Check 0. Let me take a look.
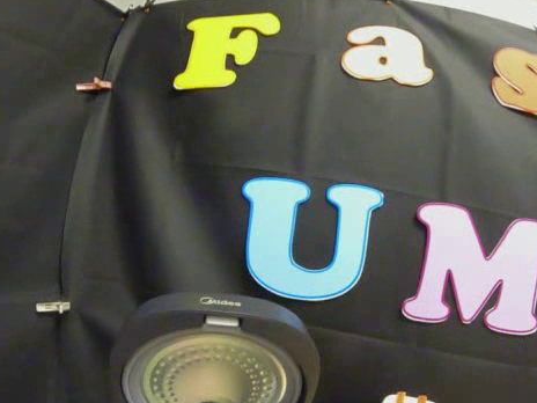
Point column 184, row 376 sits 0.357m from the camera.
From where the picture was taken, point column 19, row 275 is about 0.776m away.
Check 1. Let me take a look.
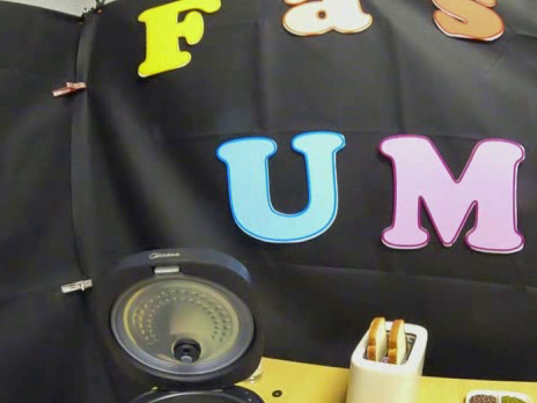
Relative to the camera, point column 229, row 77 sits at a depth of 0.979m.
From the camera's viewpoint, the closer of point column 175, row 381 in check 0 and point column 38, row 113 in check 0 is point column 175, row 381 in check 0.
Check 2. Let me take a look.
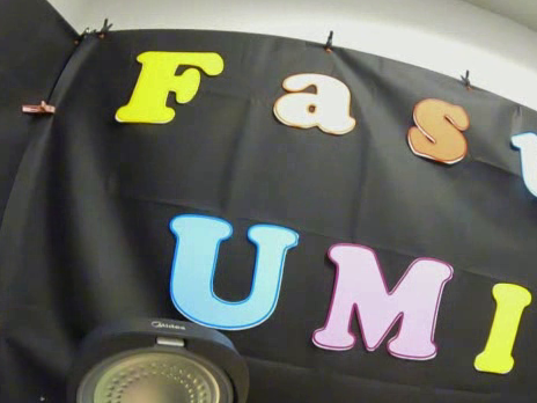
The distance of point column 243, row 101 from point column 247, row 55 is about 0.212m.
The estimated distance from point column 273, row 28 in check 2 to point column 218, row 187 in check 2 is 0.708m.
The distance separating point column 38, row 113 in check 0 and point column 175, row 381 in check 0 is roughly 0.874m.
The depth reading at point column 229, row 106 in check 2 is 1.063m.
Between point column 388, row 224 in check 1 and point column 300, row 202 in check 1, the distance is 0.227m.
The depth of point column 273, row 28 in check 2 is 1.188m.
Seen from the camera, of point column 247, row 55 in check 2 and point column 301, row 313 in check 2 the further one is point column 247, row 55 in check 2.
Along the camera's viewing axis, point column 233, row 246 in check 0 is 0.903m out.
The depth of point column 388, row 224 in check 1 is 0.870m.
